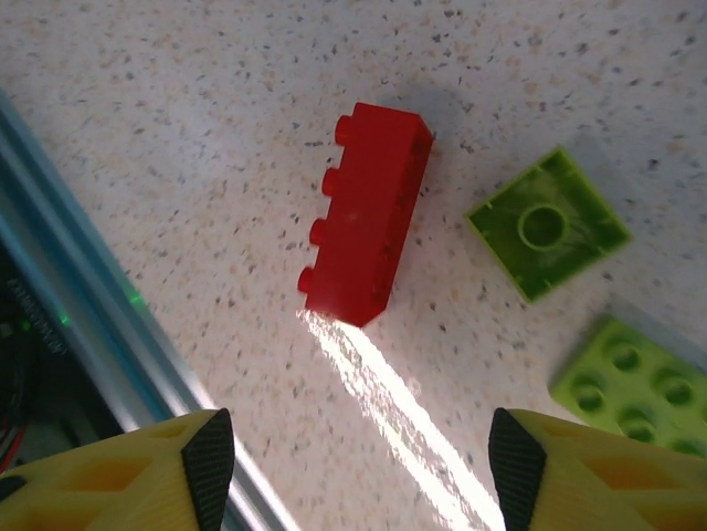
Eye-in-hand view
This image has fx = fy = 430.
Copying the photo's arrangement of the red lego near (371, 188) and the small green square brick near (548, 226) onto a shelf, which side would the small green square brick near (548, 226) occupy, left or right? -> right
Coming at the red lego near (371, 188) from the same side as the green lego near (624, 384): is that the right or left in the camera image? -> right
Would the small green square brick near (548, 226) appear on the left or right if this photo were shown unmirrored? -> right
